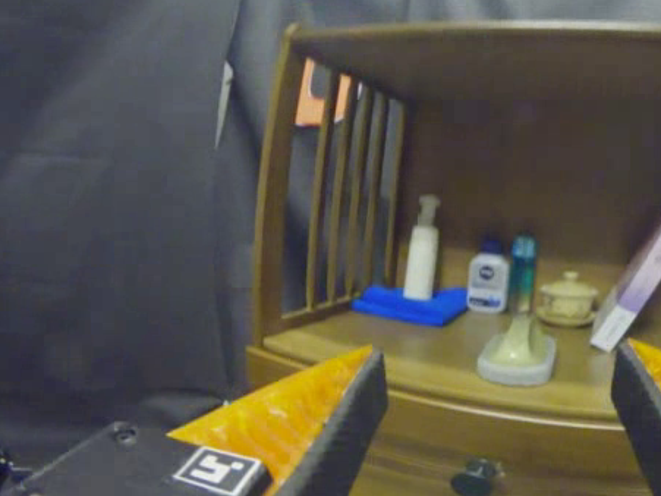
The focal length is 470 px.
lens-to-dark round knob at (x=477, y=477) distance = 386 mm
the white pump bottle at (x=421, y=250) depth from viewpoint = 733 mm
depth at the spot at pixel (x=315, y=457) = 98 mm
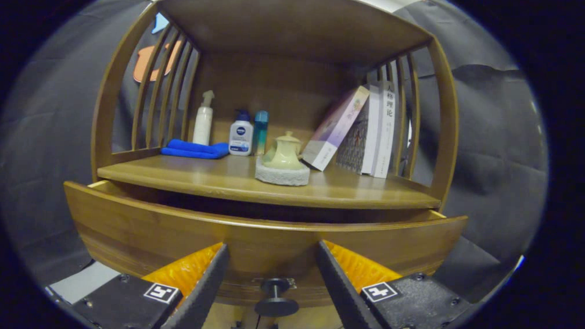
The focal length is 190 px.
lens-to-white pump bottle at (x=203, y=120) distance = 447 mm
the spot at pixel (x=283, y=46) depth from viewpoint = 425 mm
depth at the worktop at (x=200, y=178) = 208 mm
